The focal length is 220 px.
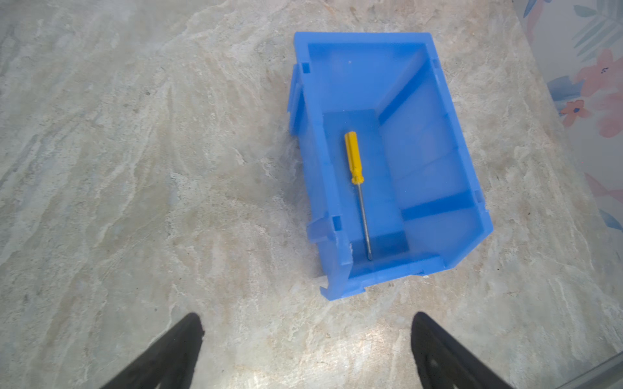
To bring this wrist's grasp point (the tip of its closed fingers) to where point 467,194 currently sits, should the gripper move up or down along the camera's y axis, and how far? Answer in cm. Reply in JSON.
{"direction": "up", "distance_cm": 5.3}

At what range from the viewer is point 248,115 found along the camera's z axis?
30.0cm

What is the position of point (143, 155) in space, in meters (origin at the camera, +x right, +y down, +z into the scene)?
(-0.200, -0.049, 0.266)

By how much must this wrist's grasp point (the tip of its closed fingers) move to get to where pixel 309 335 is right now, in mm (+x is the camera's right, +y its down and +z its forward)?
(3, 103, 167)

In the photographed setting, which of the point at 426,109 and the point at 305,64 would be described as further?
the point at 426,109

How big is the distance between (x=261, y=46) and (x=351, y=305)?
0.365m

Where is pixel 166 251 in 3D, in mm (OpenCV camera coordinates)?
(-162, 58, 250)

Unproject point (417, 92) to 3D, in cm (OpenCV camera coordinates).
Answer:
(12.6, -11.3, 25.1)

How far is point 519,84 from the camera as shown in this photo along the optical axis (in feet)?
1.355

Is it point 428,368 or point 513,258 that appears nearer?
point 428,368

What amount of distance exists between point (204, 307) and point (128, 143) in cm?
20.6

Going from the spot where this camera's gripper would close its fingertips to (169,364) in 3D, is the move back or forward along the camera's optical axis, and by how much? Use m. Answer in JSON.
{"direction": "back", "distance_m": 0.022}

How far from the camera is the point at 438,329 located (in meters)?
0.080

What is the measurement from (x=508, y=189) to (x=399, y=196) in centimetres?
20.8

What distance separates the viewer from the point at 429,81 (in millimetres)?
234

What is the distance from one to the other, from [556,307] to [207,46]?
2.076 ft

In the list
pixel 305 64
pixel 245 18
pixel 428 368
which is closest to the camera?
pixel 428 368

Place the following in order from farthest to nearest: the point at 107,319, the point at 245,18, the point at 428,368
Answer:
the point at 245,18, the point at 107,319, the point at 428,368

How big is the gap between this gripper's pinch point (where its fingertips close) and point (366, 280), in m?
0.148

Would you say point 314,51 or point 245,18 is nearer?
point 314,51

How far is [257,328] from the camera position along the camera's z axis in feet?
0.826

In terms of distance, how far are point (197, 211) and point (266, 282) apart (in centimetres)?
11.5

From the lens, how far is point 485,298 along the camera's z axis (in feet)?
1.026

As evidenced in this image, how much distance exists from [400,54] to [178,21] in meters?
0.306

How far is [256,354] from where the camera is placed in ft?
0.809

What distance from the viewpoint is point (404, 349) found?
0.278 metres

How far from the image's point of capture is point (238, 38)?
0.322 metres
